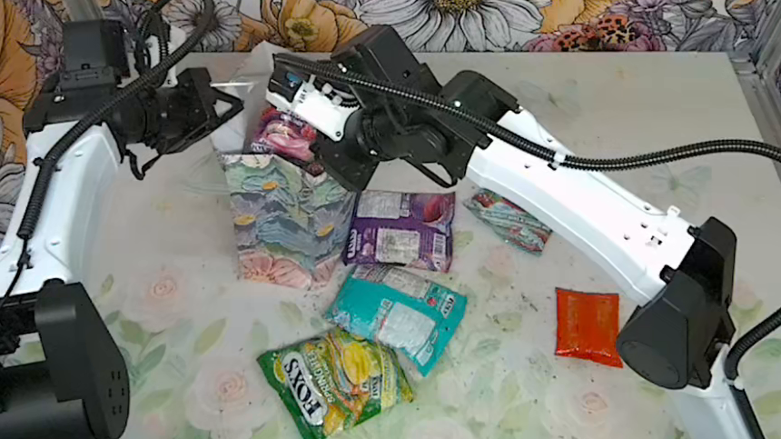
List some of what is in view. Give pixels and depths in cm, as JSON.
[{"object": "green Fox's candy packet", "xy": [339, 380], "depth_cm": 84.1}]
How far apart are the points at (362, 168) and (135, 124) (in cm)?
22.8
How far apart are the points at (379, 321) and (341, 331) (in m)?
0.053
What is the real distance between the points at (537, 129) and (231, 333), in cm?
55.2
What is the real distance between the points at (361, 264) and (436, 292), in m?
0.111
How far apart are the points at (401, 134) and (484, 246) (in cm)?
44.1
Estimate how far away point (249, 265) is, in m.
0.943
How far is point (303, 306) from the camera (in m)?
0.938
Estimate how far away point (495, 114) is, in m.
0.577
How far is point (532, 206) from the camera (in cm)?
56.7
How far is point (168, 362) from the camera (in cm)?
89.0
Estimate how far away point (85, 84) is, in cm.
66.6
